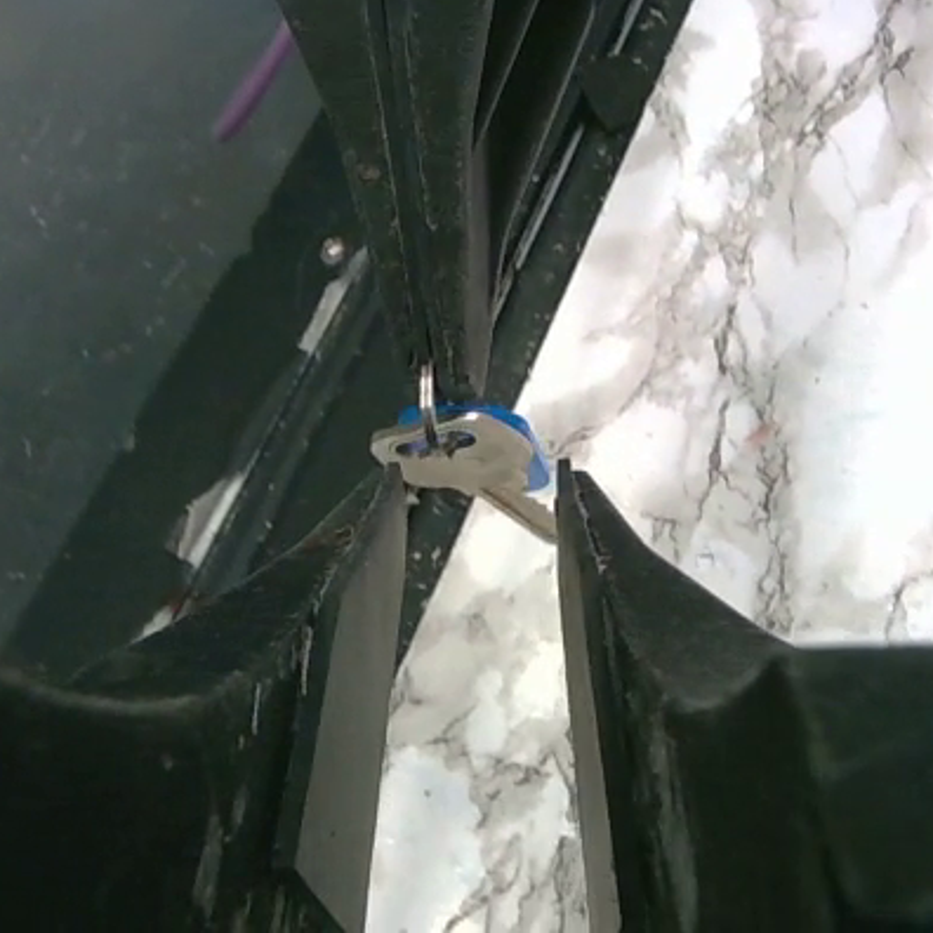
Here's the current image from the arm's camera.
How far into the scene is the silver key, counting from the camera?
The distance between the lens and the silver key is 14.7 cm.

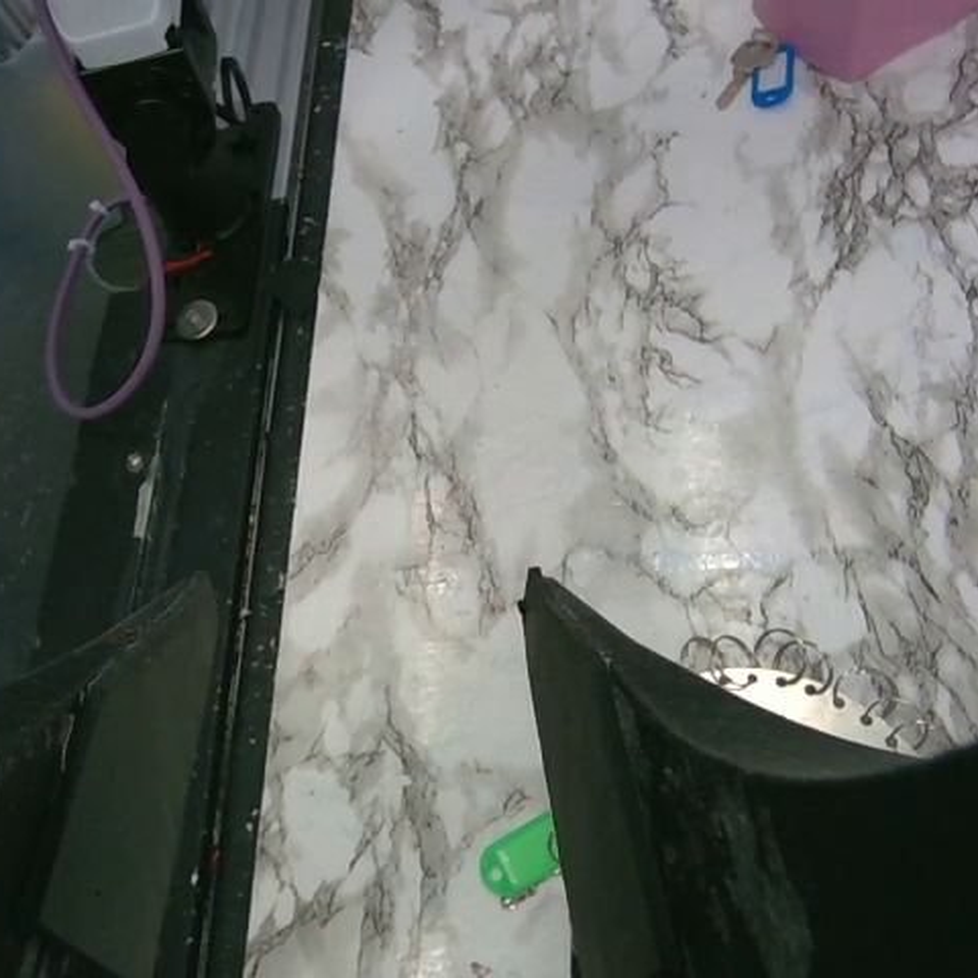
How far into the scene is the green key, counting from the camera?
The distance between the lens and the green key is 33.9 cm.

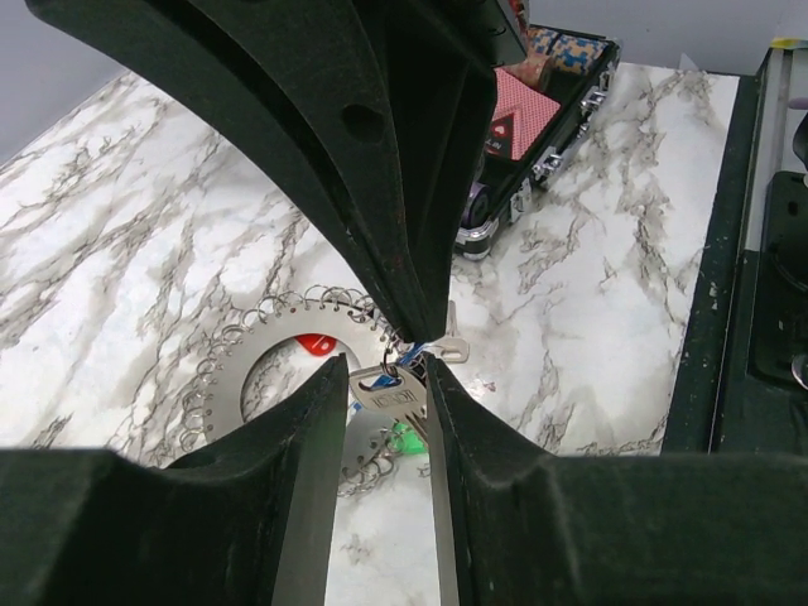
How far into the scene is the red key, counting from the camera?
The distance between the lens and the red key is 36.2 cm.

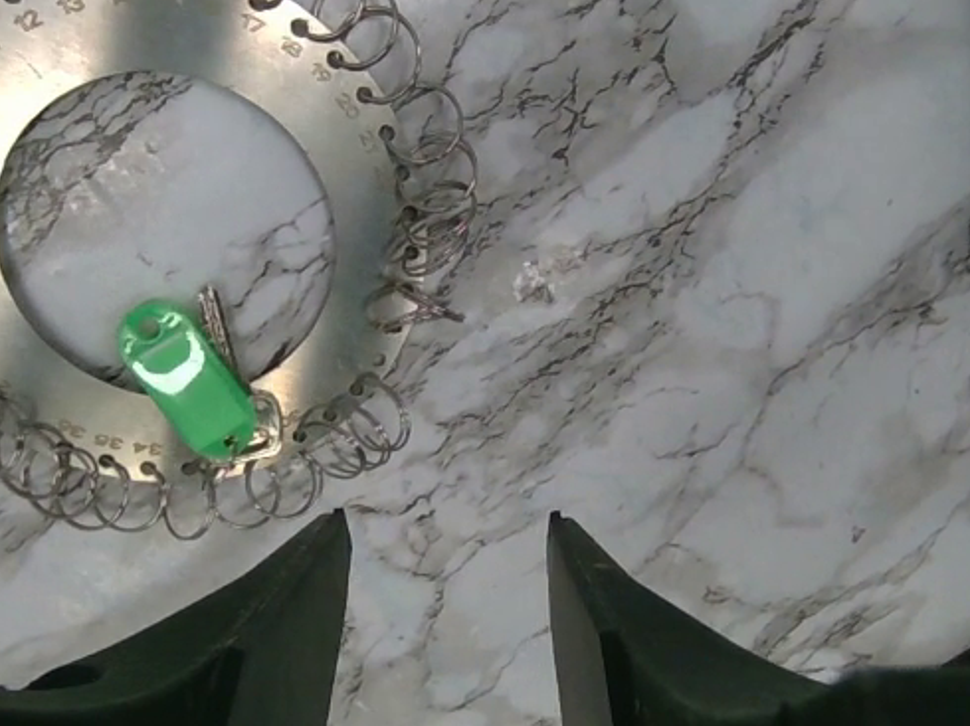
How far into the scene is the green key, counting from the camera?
The distance between the lens and the green key is 22.0 cm.

